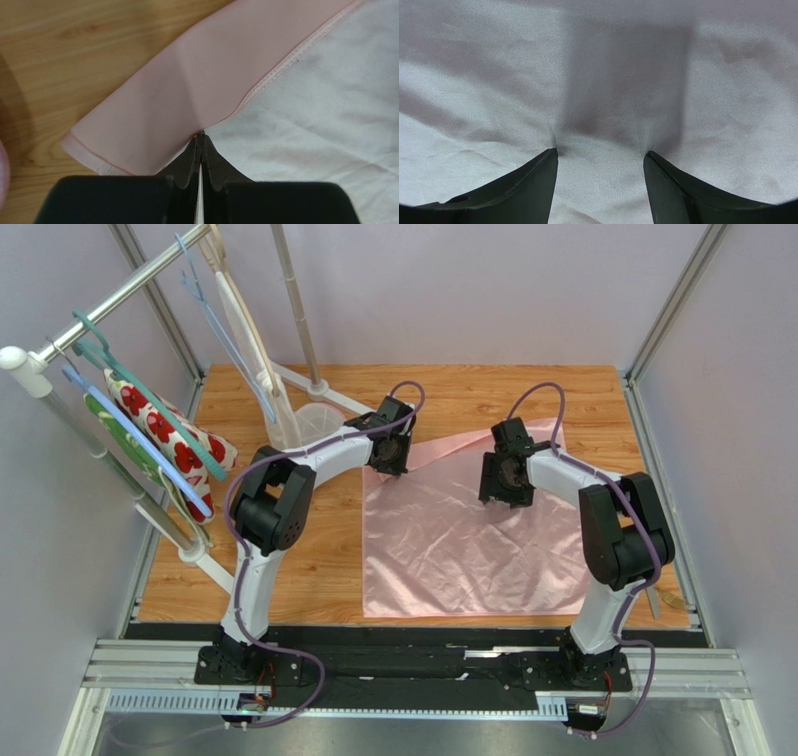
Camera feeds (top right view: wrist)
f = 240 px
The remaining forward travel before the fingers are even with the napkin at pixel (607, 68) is 2.4 centimeters.
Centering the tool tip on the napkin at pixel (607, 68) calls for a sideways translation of 0.3 centimeters to the right.
